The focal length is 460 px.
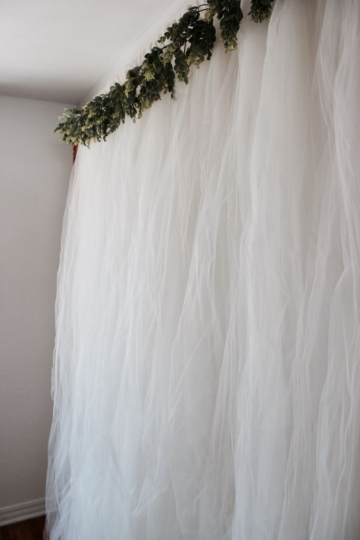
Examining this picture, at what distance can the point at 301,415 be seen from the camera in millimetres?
1084

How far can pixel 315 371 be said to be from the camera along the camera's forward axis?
1.08 meters

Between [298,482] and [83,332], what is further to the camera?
[83,332]

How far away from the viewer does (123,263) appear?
202 cm

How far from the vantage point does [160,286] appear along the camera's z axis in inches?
66.4

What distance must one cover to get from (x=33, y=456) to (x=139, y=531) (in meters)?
1.56

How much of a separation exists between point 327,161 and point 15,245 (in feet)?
7.97

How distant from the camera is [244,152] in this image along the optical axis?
1294mm

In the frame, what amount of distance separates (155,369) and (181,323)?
261mm

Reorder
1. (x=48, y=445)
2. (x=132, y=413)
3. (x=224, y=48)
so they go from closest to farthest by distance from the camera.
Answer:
(x=224, y=48) < (x=132, y=413) < (x=48, y=445)

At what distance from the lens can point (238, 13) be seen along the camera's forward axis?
127 cm

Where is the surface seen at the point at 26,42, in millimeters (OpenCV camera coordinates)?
(-720, -1070, 2168)

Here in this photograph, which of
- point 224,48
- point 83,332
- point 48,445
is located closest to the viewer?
point 224,48

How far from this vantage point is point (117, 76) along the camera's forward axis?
7.34 feet

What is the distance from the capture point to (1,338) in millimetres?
2988

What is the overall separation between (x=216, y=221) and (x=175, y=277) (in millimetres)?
316

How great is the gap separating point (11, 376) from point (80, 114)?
173 cm

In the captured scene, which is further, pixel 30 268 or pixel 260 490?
pixel 30 268

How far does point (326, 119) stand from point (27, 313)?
2496mm

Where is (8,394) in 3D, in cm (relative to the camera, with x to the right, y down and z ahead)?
(-112, 81, 301)

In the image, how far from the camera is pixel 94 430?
2.15 m

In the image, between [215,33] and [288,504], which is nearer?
[288,504]

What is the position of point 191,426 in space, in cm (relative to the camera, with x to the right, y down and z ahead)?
(4, 50, 147)
